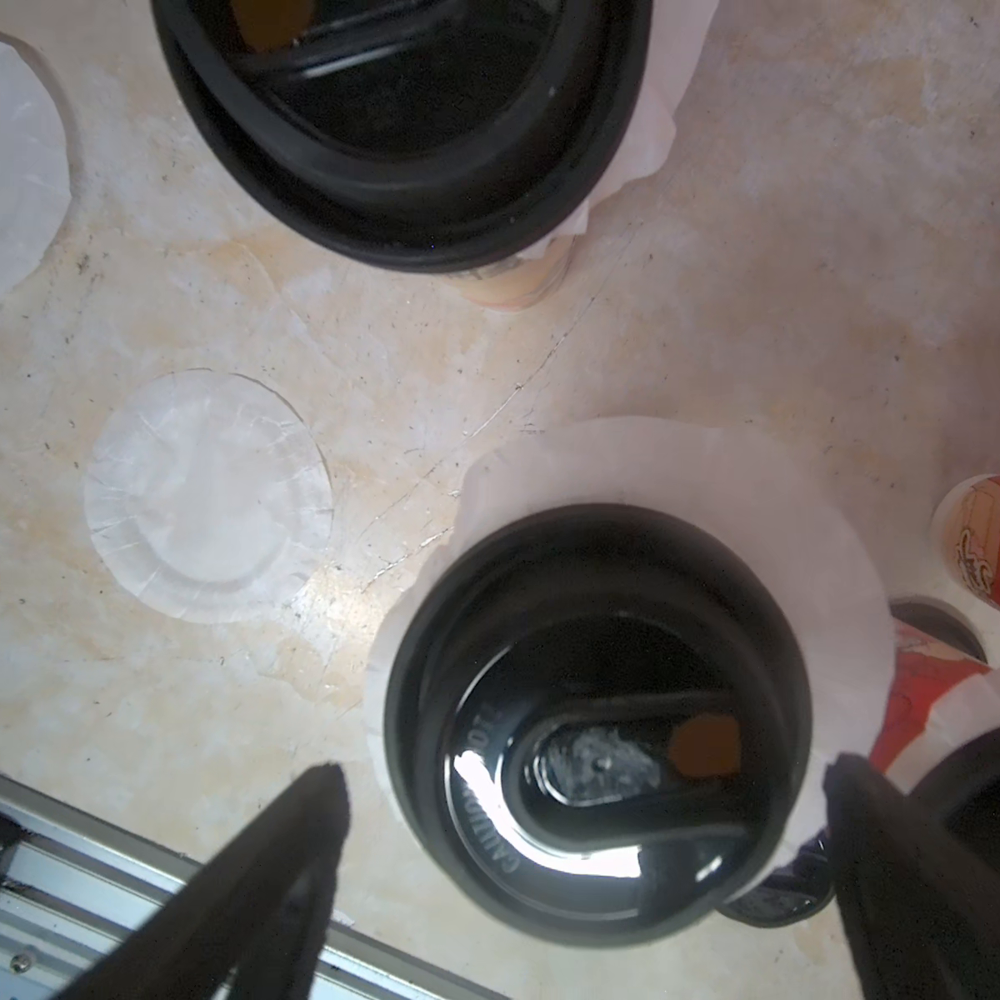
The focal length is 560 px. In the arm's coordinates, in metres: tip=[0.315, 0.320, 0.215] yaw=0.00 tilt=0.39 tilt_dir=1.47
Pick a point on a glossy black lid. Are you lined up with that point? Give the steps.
Glossy black lid: pixel (598, 717)
Spot straight below the gripper: (580, 771)
Error right in the picture ~ 0.003 m
Error up in the picture ~ 0.010 m
Picture right, in the arm's axes = (cos(yaw), sin(yaw)) = (cos(0.00), sin(0.00)) = (1.000, 0.000)
Picture up, in the arm's axes = (-sin(yaw), cos(yaw)) = (0.000, 1.000)
Move = error right * picture right + error up * picture up = 0.003 * (1.000, 0.000) + 0.010 * (0.000, 1.000) = (0.003, 0.010) m
New position = tip + move = (0.315, 0.320) + (0.003, 0.010) = (0.318, 0.330) m
Length of the move = sqrt(0.003**2 + 0.010**2) = 0.010 m
Lined up (within 0.02 m)? 0.010 < 0.02, so yes
